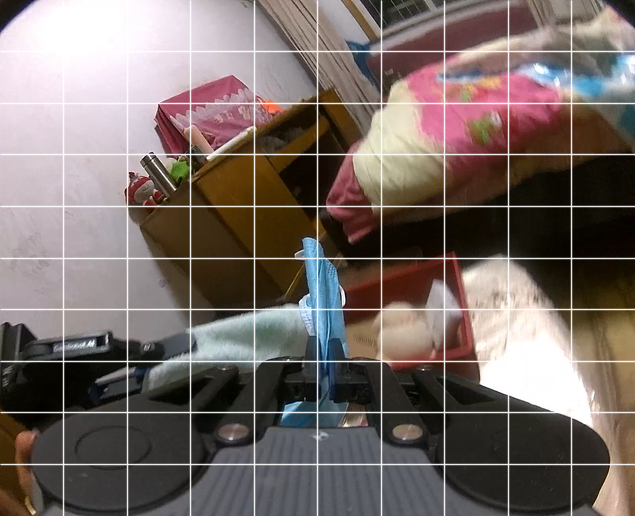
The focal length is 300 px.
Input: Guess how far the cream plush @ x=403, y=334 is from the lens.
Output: 388 mm
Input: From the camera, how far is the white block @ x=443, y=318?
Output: 359 mm
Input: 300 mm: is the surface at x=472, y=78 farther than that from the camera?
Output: yes
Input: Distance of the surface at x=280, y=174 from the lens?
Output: 1523 mm
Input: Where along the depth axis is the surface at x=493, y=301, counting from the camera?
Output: 397 mm
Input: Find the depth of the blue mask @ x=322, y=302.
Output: 134 mm
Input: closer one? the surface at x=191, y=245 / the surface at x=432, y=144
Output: the surface at x=432, y=144
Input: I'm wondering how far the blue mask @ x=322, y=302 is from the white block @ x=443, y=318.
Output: 278 mm
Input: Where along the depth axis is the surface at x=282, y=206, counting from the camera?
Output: 1087 mm
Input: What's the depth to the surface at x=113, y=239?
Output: 954 mm
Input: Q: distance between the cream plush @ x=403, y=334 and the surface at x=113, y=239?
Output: 1111 mm
